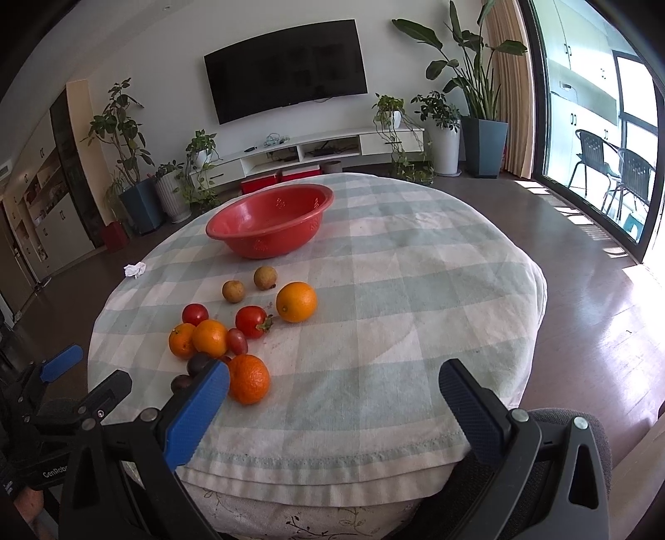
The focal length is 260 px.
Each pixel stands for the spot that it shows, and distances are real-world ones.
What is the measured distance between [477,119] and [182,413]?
7.557 feet

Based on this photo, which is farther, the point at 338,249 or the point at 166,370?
the point at 338,249

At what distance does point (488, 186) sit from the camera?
5.533ft

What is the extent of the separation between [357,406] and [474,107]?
233.7 centimetres

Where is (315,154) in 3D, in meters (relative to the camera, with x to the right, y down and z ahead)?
(-0.158, -1.163, 1.988)

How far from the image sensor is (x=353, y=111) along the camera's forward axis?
1871mm

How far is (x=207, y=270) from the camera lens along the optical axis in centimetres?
35.7

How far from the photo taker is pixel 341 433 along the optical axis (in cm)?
15.6

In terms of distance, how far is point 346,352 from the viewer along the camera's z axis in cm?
21.2

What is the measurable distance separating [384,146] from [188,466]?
6.961ft

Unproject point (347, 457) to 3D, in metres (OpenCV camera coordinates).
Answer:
(0.009, 0.110, 0.139)

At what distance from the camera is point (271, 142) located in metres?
1.940

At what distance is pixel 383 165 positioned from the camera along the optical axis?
7.076 feet

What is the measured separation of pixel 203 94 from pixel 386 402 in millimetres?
2674

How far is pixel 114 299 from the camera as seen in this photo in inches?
13.19

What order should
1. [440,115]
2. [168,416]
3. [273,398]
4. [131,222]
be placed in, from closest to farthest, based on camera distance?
[168,416], [273,398], [440,115], [131,222]

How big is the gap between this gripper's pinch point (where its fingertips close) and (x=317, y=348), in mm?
94

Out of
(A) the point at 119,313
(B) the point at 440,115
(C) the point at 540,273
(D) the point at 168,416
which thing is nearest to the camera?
(D) the point at 168,416

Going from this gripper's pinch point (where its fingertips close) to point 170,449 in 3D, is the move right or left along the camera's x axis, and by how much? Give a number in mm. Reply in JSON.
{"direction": "left", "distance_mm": 49}

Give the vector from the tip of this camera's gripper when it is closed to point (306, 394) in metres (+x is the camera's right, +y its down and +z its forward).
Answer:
(-0.022, 0.045, 0.055)

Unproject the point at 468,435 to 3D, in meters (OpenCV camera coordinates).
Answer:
(0.049, 0.054, 0.073)

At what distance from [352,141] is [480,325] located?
87.12 inches

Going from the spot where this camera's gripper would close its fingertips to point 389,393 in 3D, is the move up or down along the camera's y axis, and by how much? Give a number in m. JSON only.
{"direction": "down", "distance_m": 0.041}

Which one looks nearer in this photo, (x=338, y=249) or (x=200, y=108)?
(x=338, y=249)

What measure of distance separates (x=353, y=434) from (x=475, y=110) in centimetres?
234.7

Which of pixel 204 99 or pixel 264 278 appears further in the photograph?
pixel 204 99

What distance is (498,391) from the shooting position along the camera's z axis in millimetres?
152
